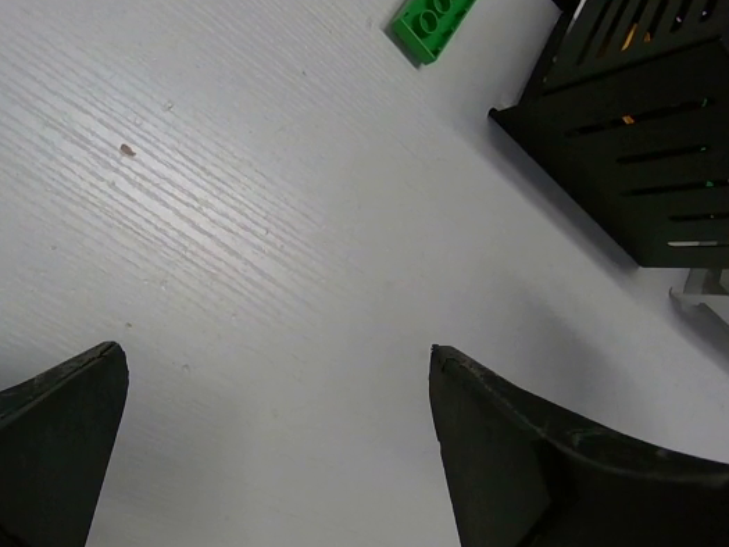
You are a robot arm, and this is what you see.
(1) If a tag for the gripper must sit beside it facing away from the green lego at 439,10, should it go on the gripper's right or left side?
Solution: left
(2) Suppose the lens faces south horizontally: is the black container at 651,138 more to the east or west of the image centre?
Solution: west
